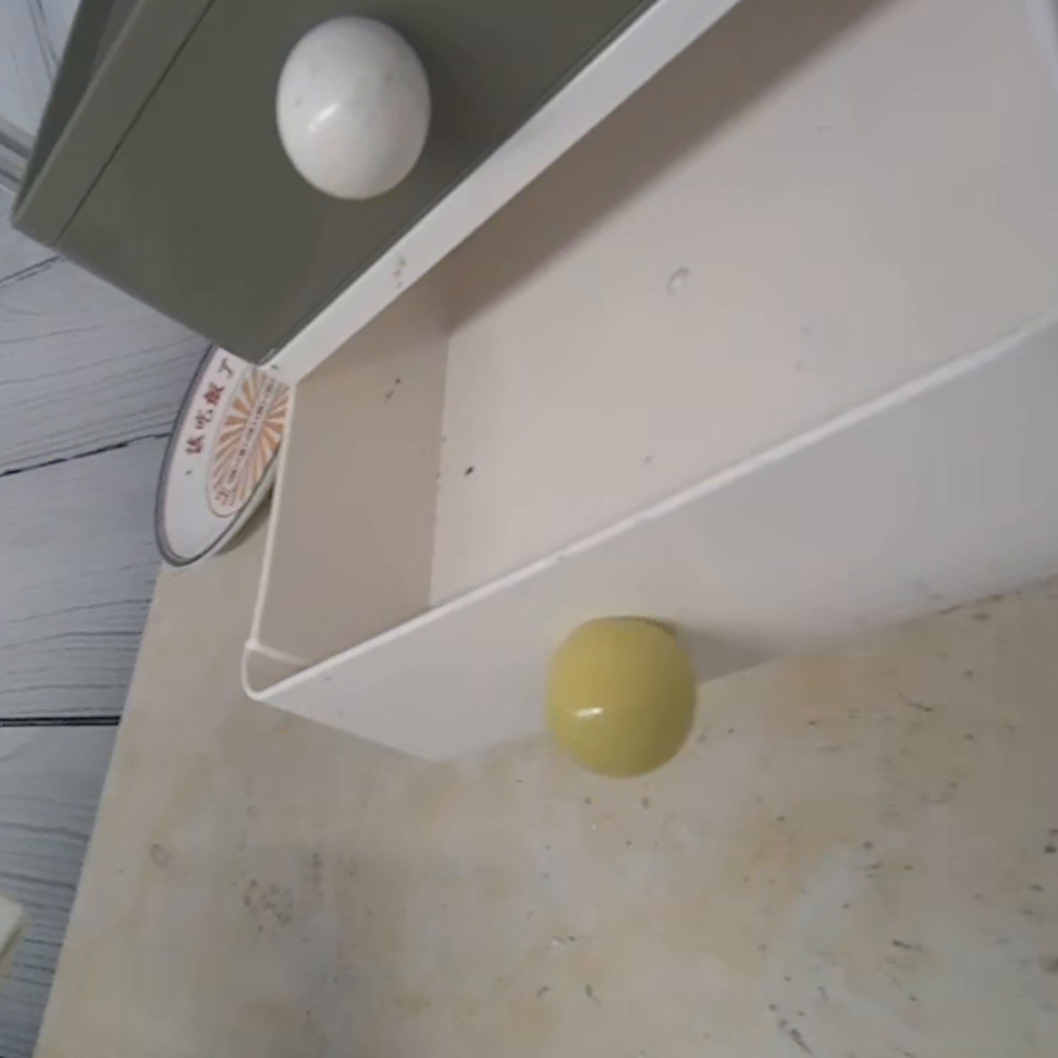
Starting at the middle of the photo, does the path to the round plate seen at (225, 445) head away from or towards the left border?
towards

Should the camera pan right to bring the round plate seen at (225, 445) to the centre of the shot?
no

